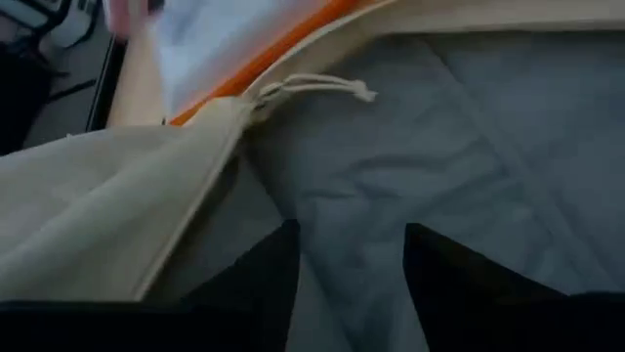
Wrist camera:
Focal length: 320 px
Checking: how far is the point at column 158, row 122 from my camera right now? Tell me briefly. The point at column 158, row 122 sits about 0.41 meters away.
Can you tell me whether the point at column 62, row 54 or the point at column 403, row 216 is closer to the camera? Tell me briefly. The point at column 403, row 216 sits closer.
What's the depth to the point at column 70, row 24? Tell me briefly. The point at column 70, row 24 sits about 2.99 meters away.
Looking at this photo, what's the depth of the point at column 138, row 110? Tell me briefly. Depth: 0.44 meters.
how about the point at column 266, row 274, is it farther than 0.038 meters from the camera Yep
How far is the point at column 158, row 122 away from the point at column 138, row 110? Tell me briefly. About 0.06 meters apart.
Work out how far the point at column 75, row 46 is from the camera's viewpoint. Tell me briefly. Roughly 3.15 meters.
